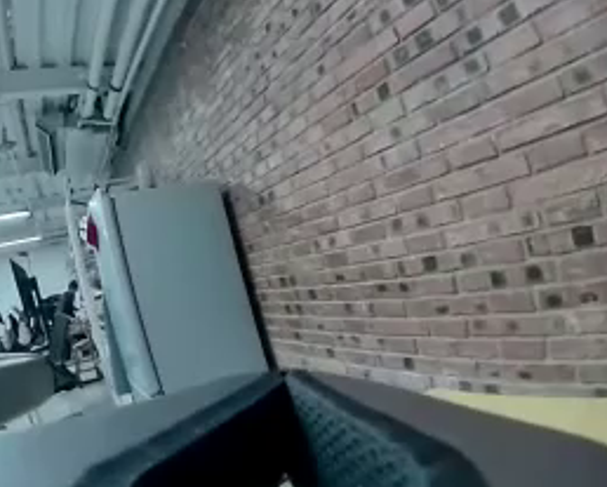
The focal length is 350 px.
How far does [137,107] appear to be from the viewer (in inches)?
104.38

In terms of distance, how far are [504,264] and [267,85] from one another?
1012mm

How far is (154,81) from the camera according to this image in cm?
224.0

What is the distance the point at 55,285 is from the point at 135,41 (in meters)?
3.388

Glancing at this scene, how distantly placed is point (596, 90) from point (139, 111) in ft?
9.686

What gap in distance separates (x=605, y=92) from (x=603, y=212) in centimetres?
22.3

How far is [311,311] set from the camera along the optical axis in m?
1.367

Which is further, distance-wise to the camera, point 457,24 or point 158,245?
point 158,245

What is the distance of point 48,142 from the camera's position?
9.236ft

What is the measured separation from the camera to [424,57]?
76.0cm

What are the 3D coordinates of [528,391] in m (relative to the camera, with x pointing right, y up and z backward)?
(0.537, -0.367, -0.766)

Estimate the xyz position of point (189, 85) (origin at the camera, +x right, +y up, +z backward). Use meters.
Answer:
(-0.638, 0.873, -1.792)

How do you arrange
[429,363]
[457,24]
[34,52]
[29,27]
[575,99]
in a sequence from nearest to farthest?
[575,99], [457,24], [429,363], [29,27], [34,52]

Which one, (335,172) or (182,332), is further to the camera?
(182,332)

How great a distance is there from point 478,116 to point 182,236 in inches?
48.01

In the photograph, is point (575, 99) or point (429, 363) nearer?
point (575, 99)

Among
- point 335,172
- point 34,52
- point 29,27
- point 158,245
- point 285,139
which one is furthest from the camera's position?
point 34,52

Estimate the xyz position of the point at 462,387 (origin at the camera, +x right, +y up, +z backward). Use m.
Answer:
(0.430, -0.397, -0.914)

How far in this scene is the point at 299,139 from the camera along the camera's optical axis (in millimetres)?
1187

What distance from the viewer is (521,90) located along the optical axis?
0.621 meters

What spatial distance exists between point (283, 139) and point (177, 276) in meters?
0.717

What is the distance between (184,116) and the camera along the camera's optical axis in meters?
1.907

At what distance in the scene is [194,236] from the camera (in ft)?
4.961
